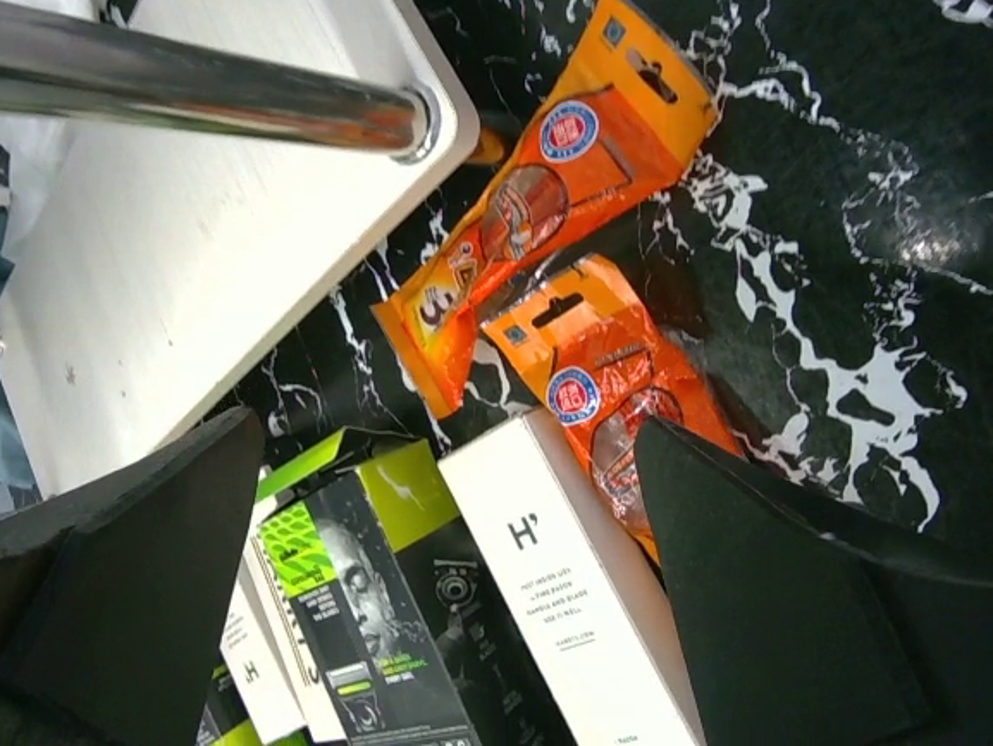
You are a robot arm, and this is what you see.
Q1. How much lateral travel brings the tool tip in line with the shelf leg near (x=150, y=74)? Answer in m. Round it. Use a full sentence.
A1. The side offset from the fingertips to the shelf leg near (x=150, y=74) works out to 0.07m left.

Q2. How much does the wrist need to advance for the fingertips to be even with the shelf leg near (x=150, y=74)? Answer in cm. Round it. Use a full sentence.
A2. The approach-axis offset between the TCP and the shelf leg near (x=150, y=74) is 8cm.

